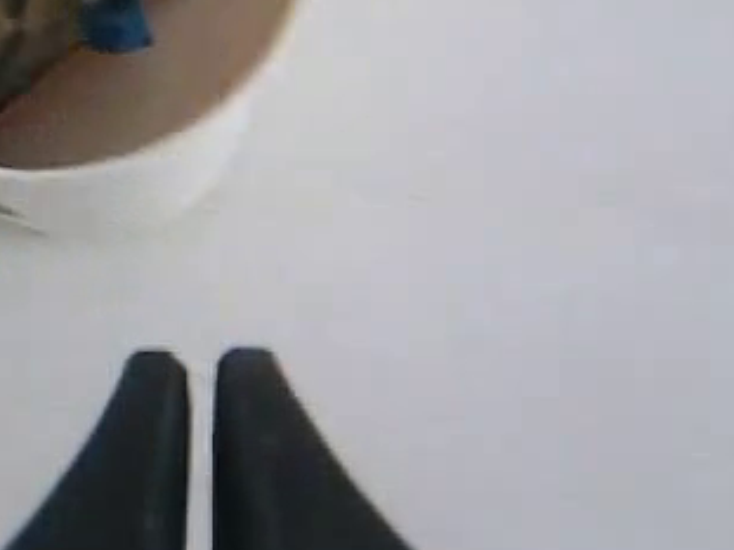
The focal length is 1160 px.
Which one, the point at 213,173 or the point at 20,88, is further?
the point at 213,173

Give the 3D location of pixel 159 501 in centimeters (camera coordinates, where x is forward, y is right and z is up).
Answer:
(8.8, -1.5, -1.7)

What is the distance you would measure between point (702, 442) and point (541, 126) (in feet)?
0.344

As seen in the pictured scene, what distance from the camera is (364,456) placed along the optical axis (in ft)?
1.180

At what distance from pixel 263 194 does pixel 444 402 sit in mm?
83

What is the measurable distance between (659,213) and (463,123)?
0.066 meters

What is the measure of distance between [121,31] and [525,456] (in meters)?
0.174

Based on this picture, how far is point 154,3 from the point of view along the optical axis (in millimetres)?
359

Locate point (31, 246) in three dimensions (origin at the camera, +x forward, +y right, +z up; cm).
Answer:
(35.6, -10.4, 0.8)

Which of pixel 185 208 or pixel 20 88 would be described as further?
pixel 185 208

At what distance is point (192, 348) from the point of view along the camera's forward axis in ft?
1.174

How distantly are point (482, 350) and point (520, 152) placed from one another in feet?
0.211

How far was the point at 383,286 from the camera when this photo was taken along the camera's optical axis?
0.368 m

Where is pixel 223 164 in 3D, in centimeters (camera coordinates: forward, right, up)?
(35.7, -4.4, 3.4)

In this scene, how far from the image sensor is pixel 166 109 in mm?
360

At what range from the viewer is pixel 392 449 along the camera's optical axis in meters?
0.361

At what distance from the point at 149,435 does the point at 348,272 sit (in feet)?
0.886

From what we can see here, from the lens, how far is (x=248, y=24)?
0.366 m

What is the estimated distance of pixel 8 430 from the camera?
0.348m

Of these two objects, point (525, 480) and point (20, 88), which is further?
point (525, 480)

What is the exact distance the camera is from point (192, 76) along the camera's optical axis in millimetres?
362
